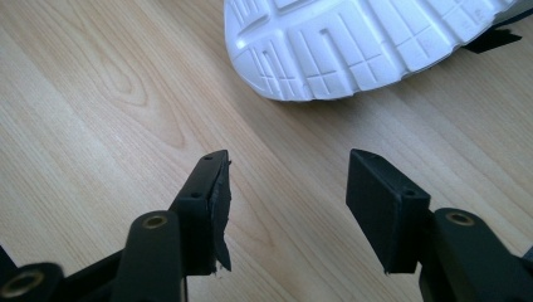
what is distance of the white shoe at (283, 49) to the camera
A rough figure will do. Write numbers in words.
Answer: One hundred twenty-six millimetres
